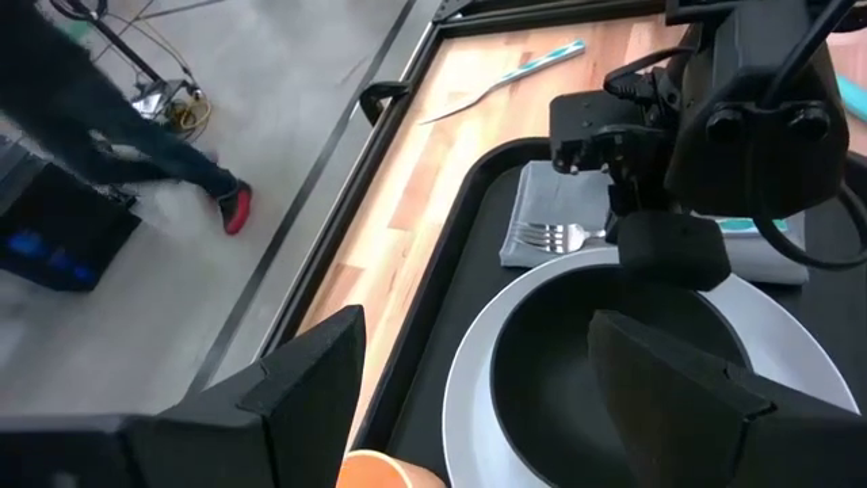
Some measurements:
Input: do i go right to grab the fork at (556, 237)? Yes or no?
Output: Yes
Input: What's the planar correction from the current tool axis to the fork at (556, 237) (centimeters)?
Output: Right: 10.1 centimeters, down: 7.7 centimeters
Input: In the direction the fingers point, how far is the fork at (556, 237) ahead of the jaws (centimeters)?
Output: 29.7 centimeters
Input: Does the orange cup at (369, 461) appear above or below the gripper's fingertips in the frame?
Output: Below
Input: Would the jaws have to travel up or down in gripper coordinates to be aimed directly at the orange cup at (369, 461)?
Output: Down
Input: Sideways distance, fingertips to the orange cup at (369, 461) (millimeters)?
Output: Left: 57 millimeters
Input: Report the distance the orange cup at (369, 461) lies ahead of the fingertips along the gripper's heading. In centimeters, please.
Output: 13.1 centimeters
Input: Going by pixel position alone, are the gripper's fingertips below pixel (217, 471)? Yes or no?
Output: No
